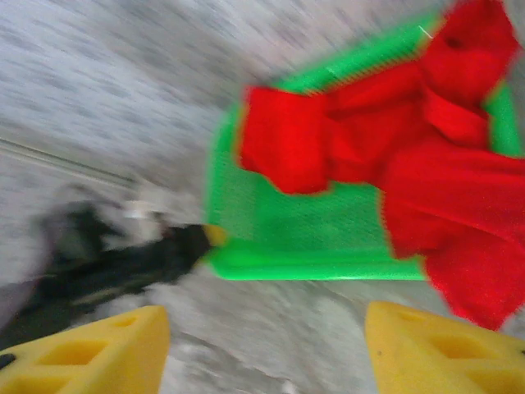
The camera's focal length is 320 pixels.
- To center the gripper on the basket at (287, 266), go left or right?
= right
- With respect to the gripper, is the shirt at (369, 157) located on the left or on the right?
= right
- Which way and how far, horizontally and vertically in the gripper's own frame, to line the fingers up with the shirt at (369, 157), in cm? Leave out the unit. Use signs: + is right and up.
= (12, -4)
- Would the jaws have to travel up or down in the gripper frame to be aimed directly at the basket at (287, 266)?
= down
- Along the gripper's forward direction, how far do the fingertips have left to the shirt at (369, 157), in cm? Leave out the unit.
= 28
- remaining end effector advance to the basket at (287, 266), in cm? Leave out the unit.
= 23
